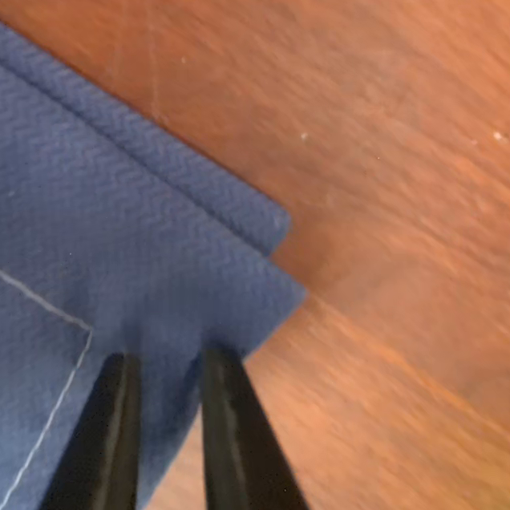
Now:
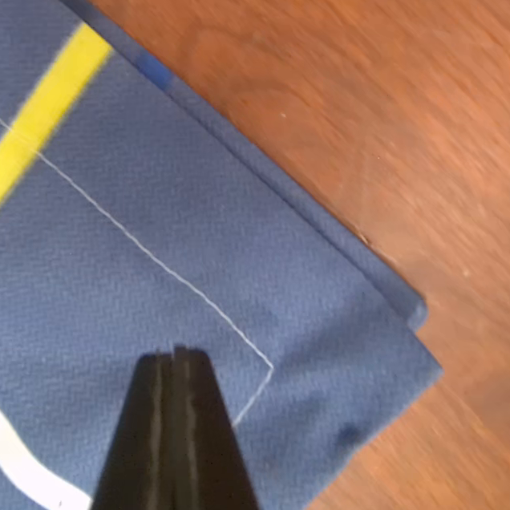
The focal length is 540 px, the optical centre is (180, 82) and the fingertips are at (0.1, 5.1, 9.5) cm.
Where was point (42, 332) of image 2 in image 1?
out of view
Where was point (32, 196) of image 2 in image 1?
out of view
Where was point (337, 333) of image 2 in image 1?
[172, 278]
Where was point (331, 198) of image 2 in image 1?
[109, 69]
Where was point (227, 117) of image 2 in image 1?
out of view
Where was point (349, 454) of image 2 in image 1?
[198, 402]
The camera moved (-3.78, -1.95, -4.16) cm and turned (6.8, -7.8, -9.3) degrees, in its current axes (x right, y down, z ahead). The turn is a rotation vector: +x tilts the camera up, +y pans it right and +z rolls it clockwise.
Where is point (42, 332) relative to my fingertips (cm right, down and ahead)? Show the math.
Match in image 1: out of view, so can't triangulate
Depth ≈ 14.4 cm
Right of the camera ≈ -3.7 cm
Down from the camera ≈ 6.2 cm
From the fingertips = (right, down, depth) − fingertips = (-3.7, 6.2, 14.4) − (0.1, 5.1, 9.5) = (-3.8, 1.1, 4.9) cm
Would closing now pinch that exact spot? no
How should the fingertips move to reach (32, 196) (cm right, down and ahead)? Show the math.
Match in image 1: out of view, so can't triangulate
Depth ≈ 14.1 cm
Right of the camera ≈ -3.9 cm
Down from the camera ≈ 2.8 cm
From the fingertips = (right, down, depth) − fingertips = (-3.9, 2.8, 14.1) − (0.1, 5.1, 9.5) = (-4.0, -2.3, 4.6) cm
Would closing now pinch that exact spot? no
